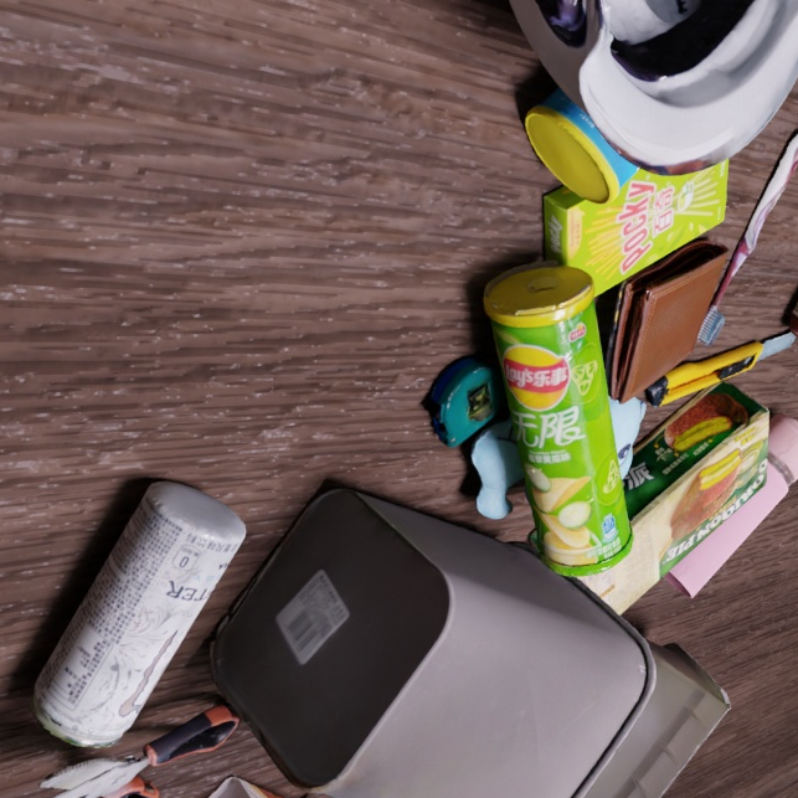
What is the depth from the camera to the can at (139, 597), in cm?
63.4
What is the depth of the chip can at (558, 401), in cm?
77.5
